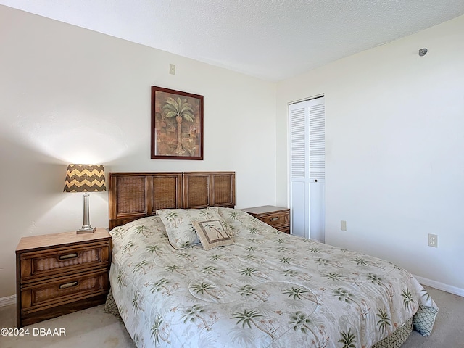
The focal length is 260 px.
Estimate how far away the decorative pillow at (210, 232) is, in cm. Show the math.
Opposite edges: (198, 236), (227, 229)
Physical size: about 27.5 cm
Apparent size = sqrt((227 - 198)^2 + (236 - 229)^2) = 30 px
Distance = focal length * physical size / apparent size = 260 * 27.5 / 30 = 238.3 cm
